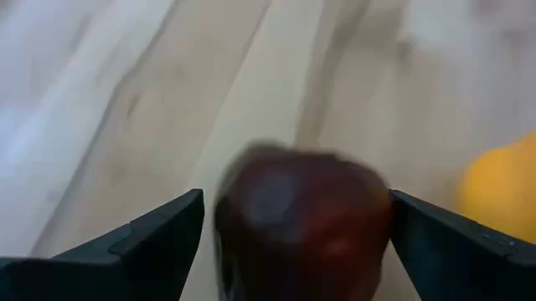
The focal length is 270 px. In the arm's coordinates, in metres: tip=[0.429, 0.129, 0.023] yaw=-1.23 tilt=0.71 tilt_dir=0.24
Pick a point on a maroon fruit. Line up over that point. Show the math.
Maroon fruit: pixel (303, 212)
Spot straight below the gripper: (295, 200)
Offset right in the picture ≈ -0.004 m
Offset up in the picture ≈ -0.010 m
Picture right, in the arm's axes = (cos(yaw), sin(yaw)) = (cos(-1.23), sin(-1.23)) = (0.334, -0.942)
Picture up, in the arm's axes = (-sin(yaw), cos(yaw)) = (0.942, 0.334)
Move = offset right × picture right + offset up × picture up = -0.004 × (0.334, -0.942) + (-0.010) × (0.942, 0.334) = (-0.011, 0.000) m
New position = tip + move = (0.429, 0.129) + (-0.011, 0.000) = (0.418, 0.129) m
Distance to move = √((-0.011)² + 0.000²) = 0.011 m
Lined up before the move (within 0.02 m)? 0.011 < 0.02, so yes
